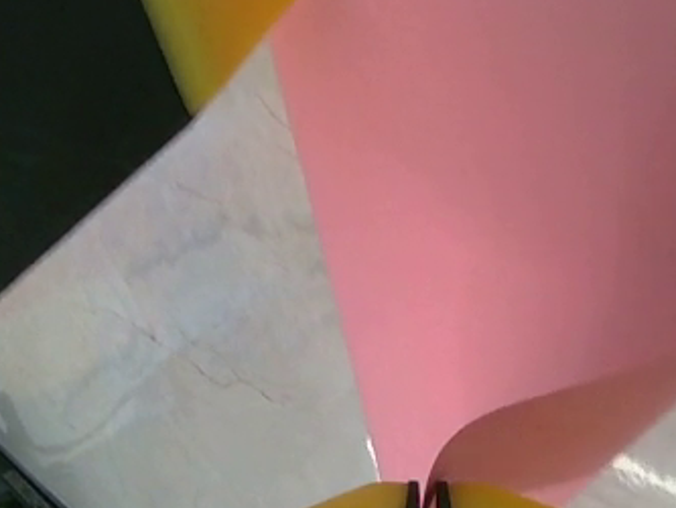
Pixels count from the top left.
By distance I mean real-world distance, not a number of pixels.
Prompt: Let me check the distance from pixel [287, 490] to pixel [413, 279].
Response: approx. 9.5 centimeters

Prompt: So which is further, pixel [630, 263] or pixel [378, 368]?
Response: pixel [378, 368]

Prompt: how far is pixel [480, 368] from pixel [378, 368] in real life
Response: approx. 2.7 centimeters

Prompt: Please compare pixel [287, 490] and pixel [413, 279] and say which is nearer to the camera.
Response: pixel [413, 279]

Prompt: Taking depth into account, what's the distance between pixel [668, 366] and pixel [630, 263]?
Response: approx. 1.5 centimeters

